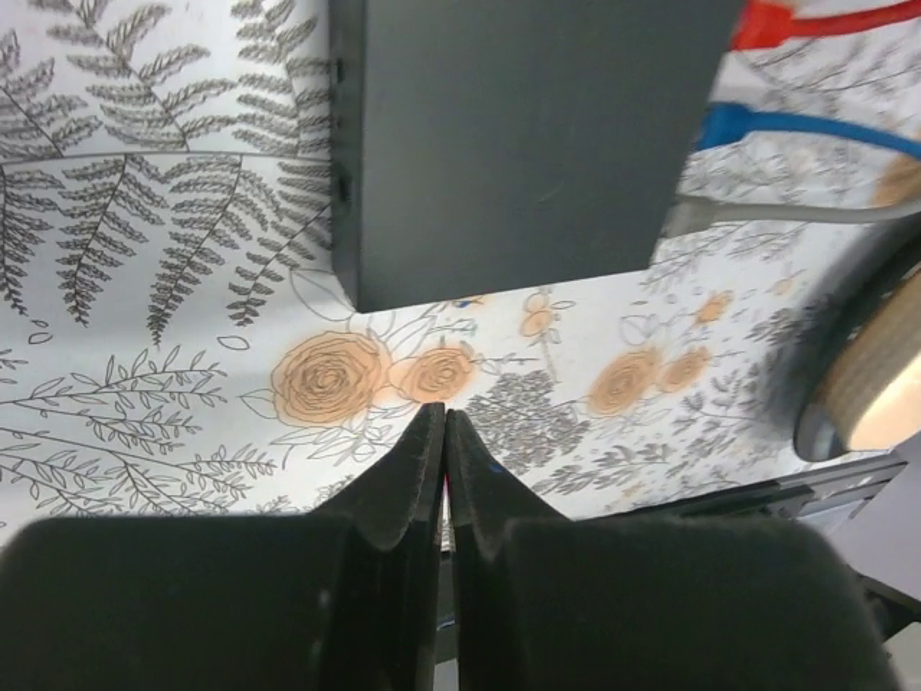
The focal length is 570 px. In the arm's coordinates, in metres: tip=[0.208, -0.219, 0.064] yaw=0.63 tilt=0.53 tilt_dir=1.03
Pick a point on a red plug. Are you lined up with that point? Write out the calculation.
Red plug: at (766, 25)
Where the gripper would land: (375, 325)
Gap right in the picture ≈ 0.126 m
Gap up in the picture ≈ 0.079 m
Picture right, in the arm's axes = (cos(yaw), sin(yaw)) = (cos(0.63), sin(0.63)) = (0.808, 0.589)
Picture up, in the arm's axes = (-sin(yaw), cos(yaw)) = (-0.589, 0.808)
Move = gap right · picture right + gap up · picture up = 0.126 · (0.808, 0.589) + 0.079 · (-0.589, 0.808) = (0.055, 0.138) m
Goal = tip + move = (0.208, -0.219) + (0.055, 0.138) = (0.263, -0.081) m
Length of the move = √(0.055² + 0.138²) = 0.149 m
Lined up (within 0.02 m)? 0.149 ≥ 0.02, so no
